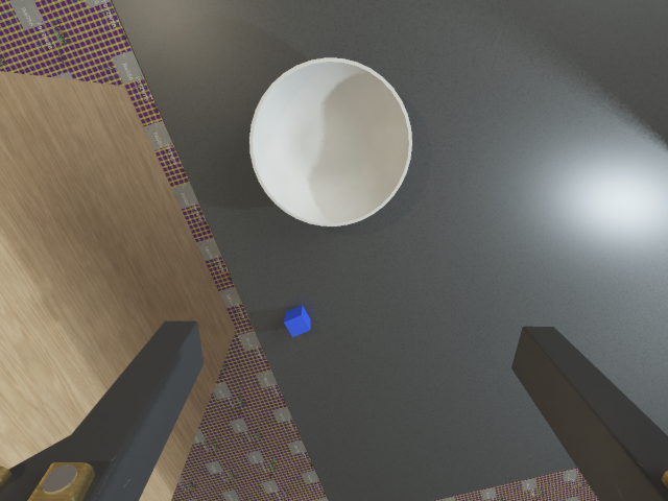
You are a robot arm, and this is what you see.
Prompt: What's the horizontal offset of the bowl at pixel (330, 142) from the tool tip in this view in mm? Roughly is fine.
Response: left: 9

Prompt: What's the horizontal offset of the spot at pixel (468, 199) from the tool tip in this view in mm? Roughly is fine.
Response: right: 147

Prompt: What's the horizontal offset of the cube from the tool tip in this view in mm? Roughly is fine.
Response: left: 48

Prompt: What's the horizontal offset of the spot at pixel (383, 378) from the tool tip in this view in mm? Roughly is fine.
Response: right: 63

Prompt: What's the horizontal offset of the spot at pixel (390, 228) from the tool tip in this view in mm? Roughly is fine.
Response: right: 60

